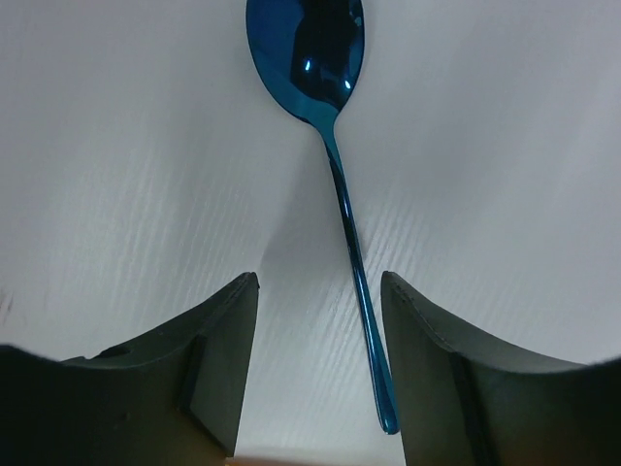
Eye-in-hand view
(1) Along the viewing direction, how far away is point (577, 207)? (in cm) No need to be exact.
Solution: roughly 17 cm
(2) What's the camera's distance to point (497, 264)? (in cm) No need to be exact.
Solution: roughly 17 cm
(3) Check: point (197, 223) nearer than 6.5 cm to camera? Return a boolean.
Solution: false
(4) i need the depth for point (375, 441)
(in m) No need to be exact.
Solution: roughly 0.19 m
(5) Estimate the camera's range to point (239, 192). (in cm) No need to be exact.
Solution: roughly 15 cm
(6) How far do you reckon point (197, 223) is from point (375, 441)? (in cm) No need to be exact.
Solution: roughly 14 cm
